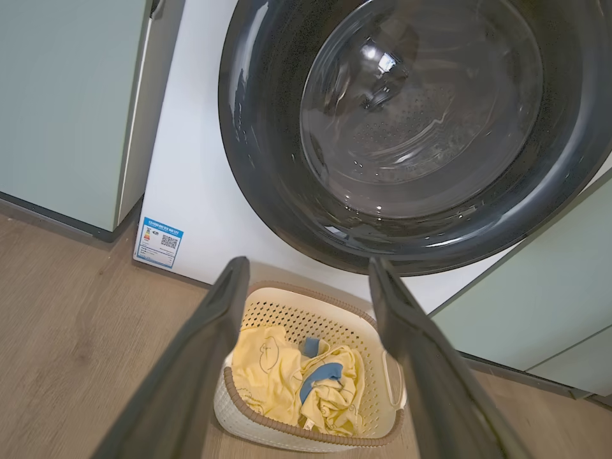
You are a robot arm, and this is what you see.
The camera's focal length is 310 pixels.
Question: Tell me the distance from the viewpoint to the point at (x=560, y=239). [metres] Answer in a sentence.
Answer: Along the camera's viewing axis, the point at (x=560, y=239) is 0.519 m out.

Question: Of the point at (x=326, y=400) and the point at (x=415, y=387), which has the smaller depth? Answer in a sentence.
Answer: Between the point at (x=326, y=400) and the point at (x=415, y=387), the one closer to the camera is the point at (x=415, y=387).

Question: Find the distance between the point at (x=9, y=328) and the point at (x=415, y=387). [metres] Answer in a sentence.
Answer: The point at (x=415, y=387) lies at a distance from the point at (x=9, y=328) of about 0.649 m.

